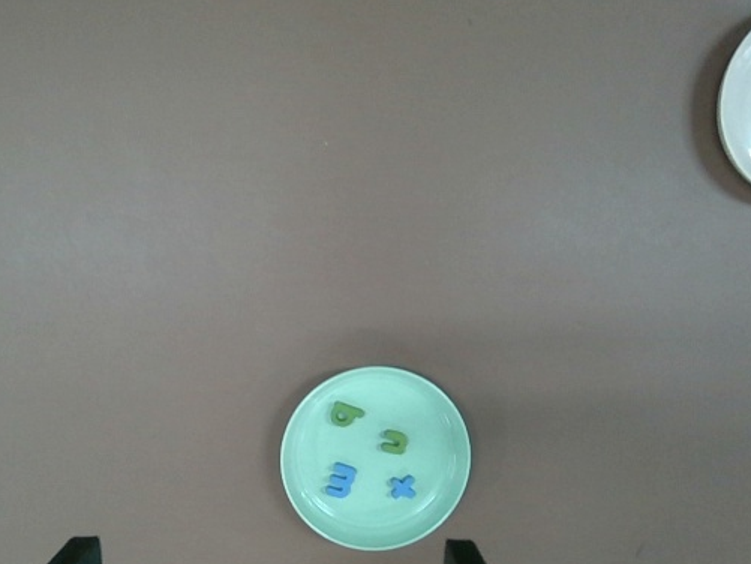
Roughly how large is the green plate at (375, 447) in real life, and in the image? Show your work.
Physical span ≈ 19.9 cm
Edges: (281, 458), (469, 458)
Apparent span = 469 - 281 = 188 px
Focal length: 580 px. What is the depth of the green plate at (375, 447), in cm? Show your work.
Depth = focal length · physical span / apparent span = 580 · 19.9 / 188 = 61.4 cm
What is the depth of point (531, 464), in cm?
64.2
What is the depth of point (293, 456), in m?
0.62
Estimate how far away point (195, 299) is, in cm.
61.2
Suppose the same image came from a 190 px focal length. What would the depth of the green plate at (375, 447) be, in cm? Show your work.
Depth = focal length · physical span / apparent span = 190 · 19.9 / 188 = 20.1 cm
